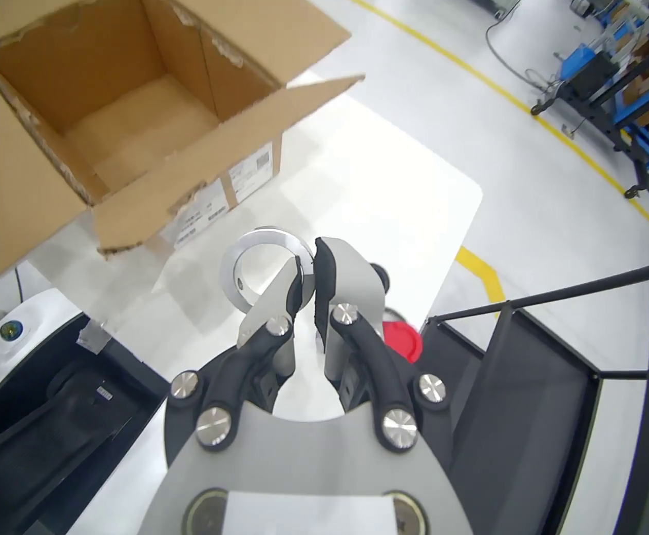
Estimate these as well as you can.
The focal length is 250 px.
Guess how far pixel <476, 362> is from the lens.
1044 millimetres

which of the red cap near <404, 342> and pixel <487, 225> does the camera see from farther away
pixel <487, 225>

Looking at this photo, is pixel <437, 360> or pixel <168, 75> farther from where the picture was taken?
pixel <437, 360>

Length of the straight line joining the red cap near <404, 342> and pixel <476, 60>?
2510 millimetres

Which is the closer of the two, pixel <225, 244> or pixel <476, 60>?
pixel <225, 244>

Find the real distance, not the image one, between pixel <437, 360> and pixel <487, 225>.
784 millimetres

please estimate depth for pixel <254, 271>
367 millimetres

